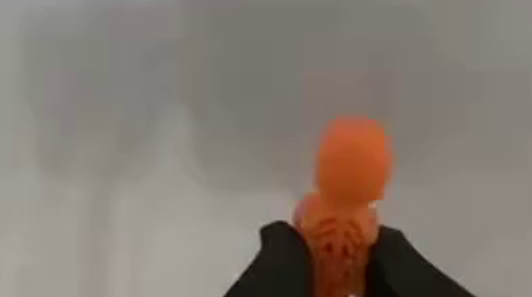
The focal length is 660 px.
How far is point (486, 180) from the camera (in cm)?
11.9
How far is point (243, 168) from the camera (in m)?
0.119
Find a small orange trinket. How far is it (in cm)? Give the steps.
Location: (336, 217)
Endpoints: (296, 213), (376, 236)
Apparent size = sqrt((376 - 296)**2 + (236 - 213)**2) = 83 px
Actual size ~ 1.3 cm
Distance = focal length * actual size / apparent size = 660 * 1.3 / 83 = 10.3 cm
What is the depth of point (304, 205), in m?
0.103
